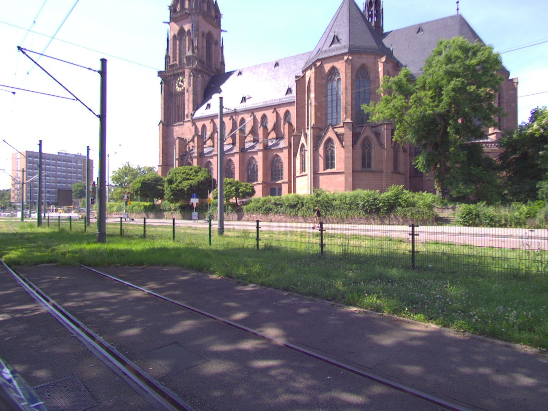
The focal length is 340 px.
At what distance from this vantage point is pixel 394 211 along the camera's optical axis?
30431 mm

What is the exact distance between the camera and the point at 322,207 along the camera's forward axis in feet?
117

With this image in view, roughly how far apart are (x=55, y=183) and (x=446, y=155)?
52.2 meters

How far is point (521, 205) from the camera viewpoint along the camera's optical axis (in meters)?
28.9

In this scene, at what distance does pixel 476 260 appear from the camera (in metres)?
9.15

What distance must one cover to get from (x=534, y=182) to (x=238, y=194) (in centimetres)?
3122

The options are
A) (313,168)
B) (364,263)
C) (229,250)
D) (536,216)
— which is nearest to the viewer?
(364,263)

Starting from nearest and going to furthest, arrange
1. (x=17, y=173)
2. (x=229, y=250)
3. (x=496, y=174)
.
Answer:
(x=229, y=250)
(x=496, y=174)
(x=17, y=173)

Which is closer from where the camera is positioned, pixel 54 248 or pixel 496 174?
pixel 54 248

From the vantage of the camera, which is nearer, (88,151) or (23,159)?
(23,159)

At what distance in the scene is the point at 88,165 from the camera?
31.9 metres

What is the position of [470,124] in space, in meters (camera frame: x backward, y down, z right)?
(-31.29, -7.30, 18.18)

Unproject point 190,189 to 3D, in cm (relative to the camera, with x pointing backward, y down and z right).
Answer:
(-4892, -225, -1178)

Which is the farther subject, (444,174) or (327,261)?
(444,174)

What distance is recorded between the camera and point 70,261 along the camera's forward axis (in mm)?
9753

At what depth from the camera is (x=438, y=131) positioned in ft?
107

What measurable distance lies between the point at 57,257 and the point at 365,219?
2655 cm

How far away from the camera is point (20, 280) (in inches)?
303

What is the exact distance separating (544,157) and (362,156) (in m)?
17.8

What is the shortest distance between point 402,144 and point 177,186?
31139mm

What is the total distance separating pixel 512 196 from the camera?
30.4 m

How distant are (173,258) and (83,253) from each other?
3.44 m

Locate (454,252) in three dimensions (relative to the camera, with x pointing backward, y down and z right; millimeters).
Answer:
(-11095, 1505, 5923)
